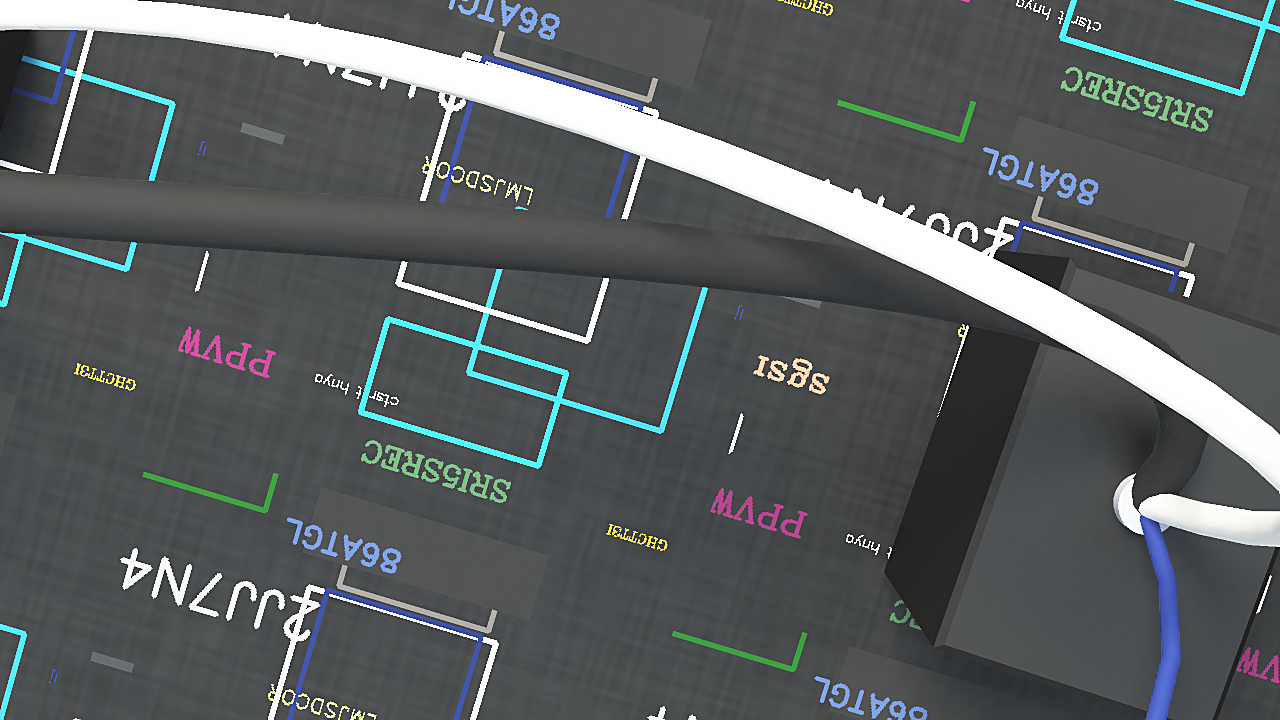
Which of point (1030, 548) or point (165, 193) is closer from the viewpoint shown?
point (165, 193)

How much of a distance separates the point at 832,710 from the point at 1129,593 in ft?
0.442

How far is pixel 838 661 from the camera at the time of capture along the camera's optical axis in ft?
1.851

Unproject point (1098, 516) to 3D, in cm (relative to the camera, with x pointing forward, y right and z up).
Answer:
(45.8, 11.8, -4.0)

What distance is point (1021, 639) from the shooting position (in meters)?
0.460

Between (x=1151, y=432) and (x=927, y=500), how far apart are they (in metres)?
0.090

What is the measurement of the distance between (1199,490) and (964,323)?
127 millimetres

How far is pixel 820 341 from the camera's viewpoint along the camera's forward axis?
0.556 meters

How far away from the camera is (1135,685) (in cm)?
46.1

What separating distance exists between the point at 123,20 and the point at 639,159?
0.190 m

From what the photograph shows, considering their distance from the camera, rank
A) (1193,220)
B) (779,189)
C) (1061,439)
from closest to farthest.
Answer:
(779,189) → (1061,439) → (1193,220)

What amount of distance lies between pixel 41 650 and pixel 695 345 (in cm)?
22.9

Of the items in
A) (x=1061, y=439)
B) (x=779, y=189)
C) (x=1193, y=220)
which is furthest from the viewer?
(x=1193, y=220)

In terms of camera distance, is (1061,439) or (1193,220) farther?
(1193,220)

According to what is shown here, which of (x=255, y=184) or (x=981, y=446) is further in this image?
(x=255, y=184)

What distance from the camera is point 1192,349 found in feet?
1.489

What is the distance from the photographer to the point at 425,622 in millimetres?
564

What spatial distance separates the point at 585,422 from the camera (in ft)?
1.832

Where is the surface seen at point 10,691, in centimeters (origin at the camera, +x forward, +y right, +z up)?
(56.6, -20.0, -10.5)

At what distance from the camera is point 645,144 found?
0.329m

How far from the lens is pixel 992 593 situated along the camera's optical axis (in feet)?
1.507

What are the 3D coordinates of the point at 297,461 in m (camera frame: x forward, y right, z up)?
(0.560, -0.108, -0.032)

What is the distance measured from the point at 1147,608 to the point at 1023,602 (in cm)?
3.2
